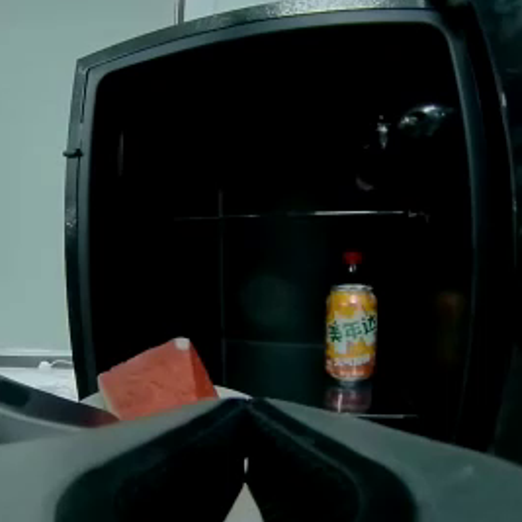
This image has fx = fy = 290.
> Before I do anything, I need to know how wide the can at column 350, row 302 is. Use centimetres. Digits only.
5.8
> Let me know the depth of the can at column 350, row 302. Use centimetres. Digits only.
33.1
